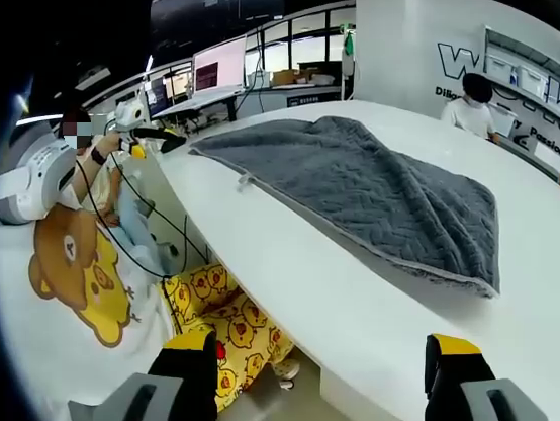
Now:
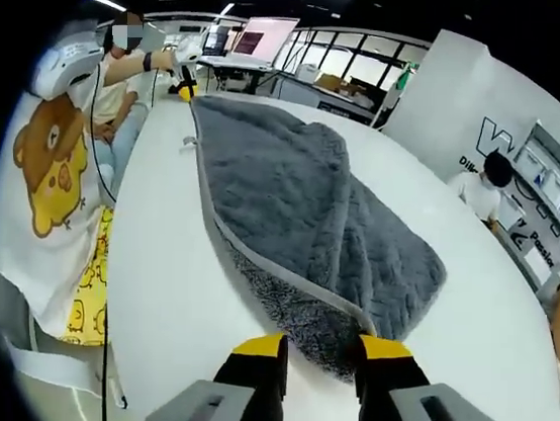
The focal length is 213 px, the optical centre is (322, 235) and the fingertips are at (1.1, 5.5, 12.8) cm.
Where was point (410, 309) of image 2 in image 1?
[488, 227]
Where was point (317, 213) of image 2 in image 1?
[393, 188]
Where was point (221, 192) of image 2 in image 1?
[319, 205]
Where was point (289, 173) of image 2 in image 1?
[346, 168]
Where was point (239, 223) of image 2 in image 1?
[354, 220]
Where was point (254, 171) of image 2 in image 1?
[319, 179]
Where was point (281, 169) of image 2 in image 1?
[338, 168]
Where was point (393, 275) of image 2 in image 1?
[466, 209]
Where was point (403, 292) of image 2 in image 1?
[479, 218]
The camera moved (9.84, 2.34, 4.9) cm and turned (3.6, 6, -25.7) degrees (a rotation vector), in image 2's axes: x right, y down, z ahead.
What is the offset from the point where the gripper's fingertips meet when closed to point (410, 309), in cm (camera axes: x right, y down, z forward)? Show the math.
In image 1: (488, 227)
Lens distortion: too large to triangulate
Estimated depth: about 21.9 cm
Right of the camera: about 10.1 cm
Down from the camera: about 8.5 cm
From the fingertips = (right, down, depth) - fingertips = (10.1, 8.5, 21.9) - (1.1, 5.5, 12.8) = (9.0, 3.0, 9.1) cm
If I closed now, would that point be between the fingertips? no
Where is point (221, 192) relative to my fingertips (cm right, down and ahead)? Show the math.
In image 1: (319, 205)
Lens distortion: too large to triangulate
Estimated depth: about 22.8 cm
Right of the camera: about -11.8 cm
Down from the camera: about -5.0 cm
From the fingertips = (right, down, depth) - fingertips = (-11.8, -5.0, 22.8) - (1.1, 5.5, 12.8) = (-12.9, -10.5, 10.0) cm
If I closed now, would that point be between the fingertips? no
